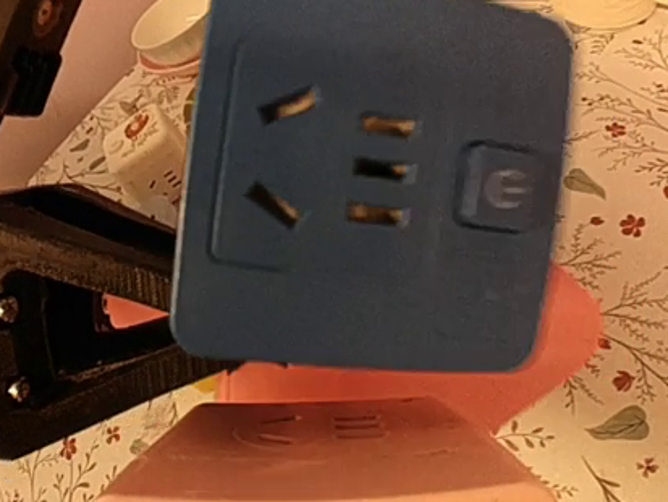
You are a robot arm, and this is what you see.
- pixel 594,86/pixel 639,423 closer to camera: pixel 639,423
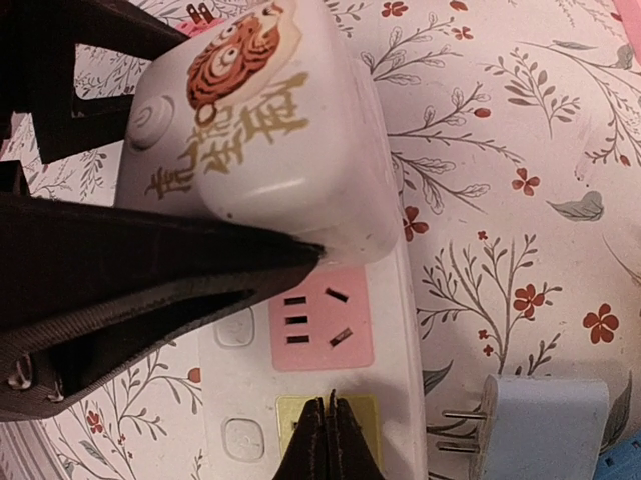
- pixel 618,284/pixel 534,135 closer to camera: pixel 618,284
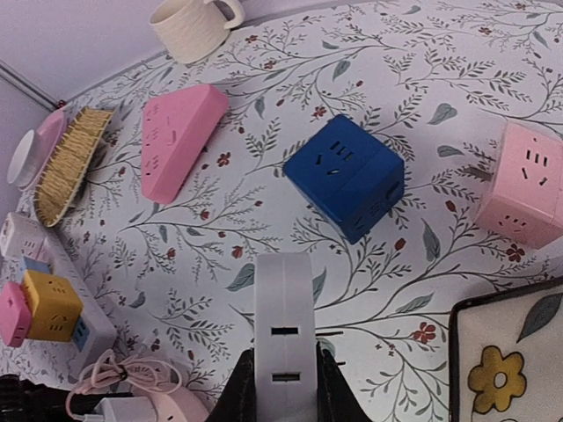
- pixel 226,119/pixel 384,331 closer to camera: pixel 384,331
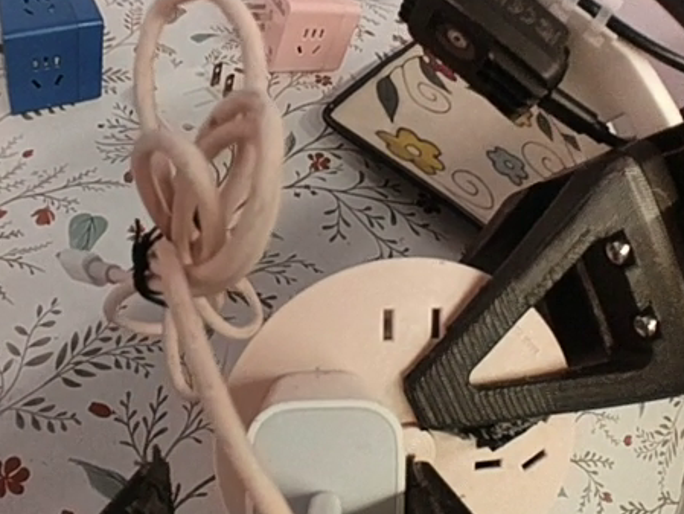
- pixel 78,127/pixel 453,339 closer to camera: pixel 453,339
